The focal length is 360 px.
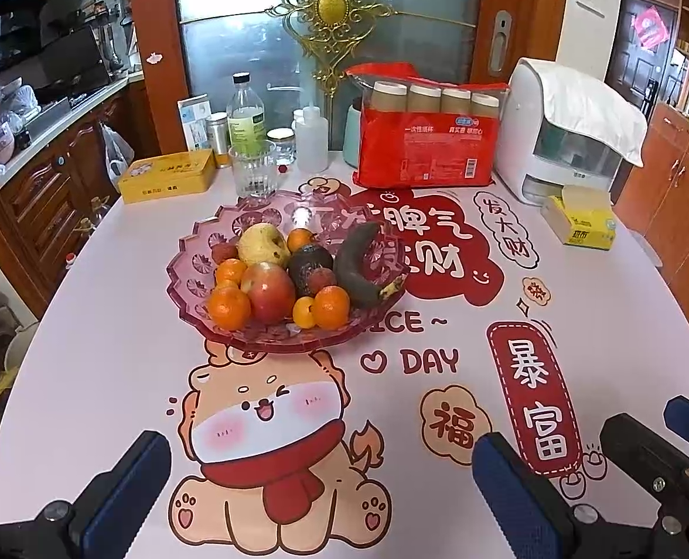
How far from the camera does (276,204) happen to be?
499 mm

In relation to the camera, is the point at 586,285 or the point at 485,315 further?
the point at 586,285

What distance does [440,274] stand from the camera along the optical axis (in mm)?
497

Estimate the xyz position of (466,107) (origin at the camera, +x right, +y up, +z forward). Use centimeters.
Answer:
(22.3, 31.8, 57.8)

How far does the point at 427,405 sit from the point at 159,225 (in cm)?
50.8

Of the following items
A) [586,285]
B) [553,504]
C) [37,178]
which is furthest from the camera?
[37,178]

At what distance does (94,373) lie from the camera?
1.148 ft

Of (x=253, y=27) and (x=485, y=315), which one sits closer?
(x=485, y=315)

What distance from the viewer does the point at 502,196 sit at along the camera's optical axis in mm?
679

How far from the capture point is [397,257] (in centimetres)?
41.0

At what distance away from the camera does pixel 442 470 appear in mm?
303

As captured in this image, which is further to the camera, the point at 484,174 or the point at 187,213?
the point at 484,174

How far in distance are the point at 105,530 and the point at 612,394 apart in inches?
20.90

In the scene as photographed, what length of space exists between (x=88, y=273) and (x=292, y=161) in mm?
437

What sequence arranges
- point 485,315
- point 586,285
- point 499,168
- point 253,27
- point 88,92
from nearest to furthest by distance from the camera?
point 485,315, point 586,285, point 253,27, point 499,168, point 88,92

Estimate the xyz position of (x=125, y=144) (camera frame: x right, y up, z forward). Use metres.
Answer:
(-1.158, 0.787, 1.605)

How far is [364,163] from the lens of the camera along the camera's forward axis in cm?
61.5

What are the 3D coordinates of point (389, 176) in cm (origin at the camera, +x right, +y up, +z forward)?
(8.2, 18.5, 62.5)

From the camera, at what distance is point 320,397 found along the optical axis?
0.35 metres

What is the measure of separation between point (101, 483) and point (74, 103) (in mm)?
2068

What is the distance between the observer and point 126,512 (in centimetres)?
6.7

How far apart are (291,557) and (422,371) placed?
0.24 metres

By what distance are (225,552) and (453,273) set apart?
17.46 inches
